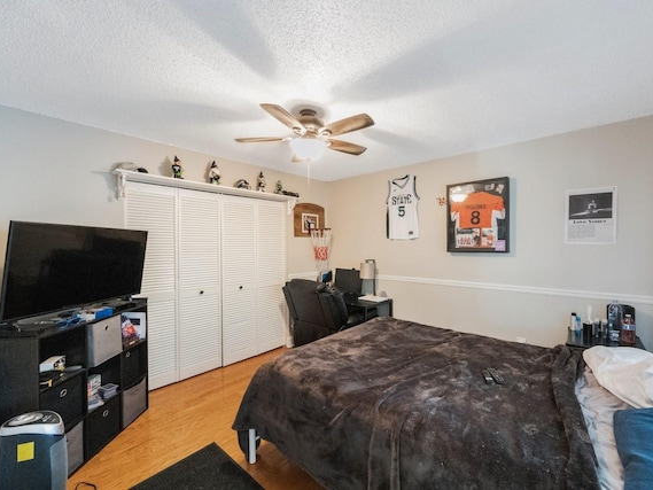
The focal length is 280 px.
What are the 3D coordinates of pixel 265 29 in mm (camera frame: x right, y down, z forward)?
(-294, -1060, 1413)

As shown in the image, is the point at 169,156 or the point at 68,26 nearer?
the point at 68,26

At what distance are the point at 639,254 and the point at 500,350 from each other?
62.1 inches

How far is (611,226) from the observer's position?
236cm

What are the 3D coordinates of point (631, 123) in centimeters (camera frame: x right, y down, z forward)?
(260, -103, 226)

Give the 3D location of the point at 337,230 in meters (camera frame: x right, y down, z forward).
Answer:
(0.20, -0.24, 4.62)

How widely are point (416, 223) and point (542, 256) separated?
4.68ft

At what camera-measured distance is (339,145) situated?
2.35m

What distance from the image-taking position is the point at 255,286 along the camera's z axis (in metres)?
3.77

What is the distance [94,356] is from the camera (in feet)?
6.80

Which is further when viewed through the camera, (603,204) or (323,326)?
(323,326)

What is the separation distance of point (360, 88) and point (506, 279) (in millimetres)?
2454

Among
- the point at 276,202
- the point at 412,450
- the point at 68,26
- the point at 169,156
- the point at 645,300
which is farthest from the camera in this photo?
the point at 276,202

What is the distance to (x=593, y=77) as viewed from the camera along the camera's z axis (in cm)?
172

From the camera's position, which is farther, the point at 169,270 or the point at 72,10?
the point at 169,270

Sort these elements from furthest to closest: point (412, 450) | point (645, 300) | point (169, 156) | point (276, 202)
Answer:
point (276, 202), point (169, 156), point (645, 300), point (412, 450)

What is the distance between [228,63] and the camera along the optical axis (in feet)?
5.54

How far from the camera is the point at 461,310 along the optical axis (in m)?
3.25

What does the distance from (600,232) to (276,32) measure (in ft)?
9.97

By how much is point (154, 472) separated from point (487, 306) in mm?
3216

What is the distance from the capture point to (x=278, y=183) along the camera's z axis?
12.9ft

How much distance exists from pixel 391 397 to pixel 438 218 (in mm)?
2579

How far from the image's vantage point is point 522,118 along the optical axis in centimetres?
231
